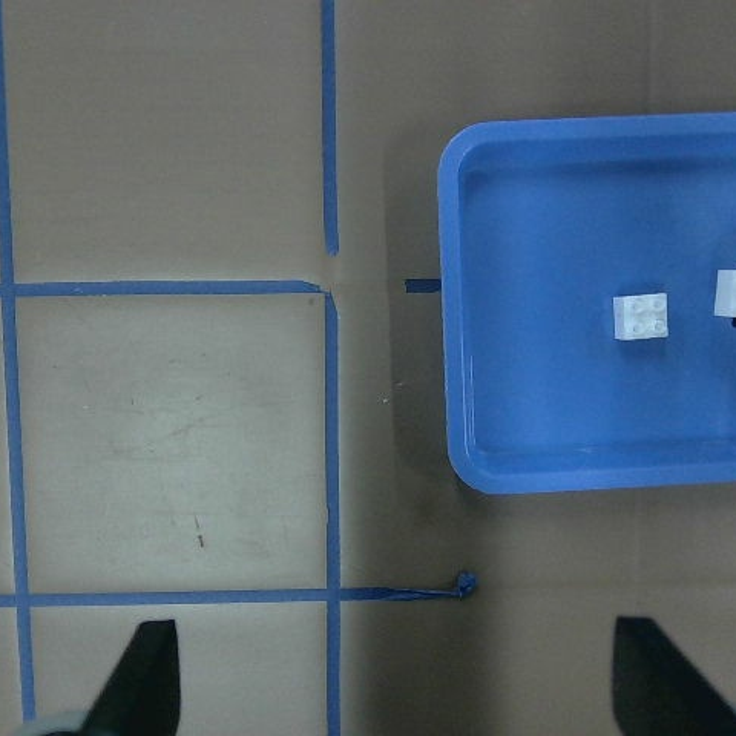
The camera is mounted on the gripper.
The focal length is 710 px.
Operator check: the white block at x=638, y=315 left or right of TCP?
right

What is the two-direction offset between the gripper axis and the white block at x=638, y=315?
20.2 cm right, 6.0 cm up

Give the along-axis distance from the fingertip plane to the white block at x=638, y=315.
36.5 cm

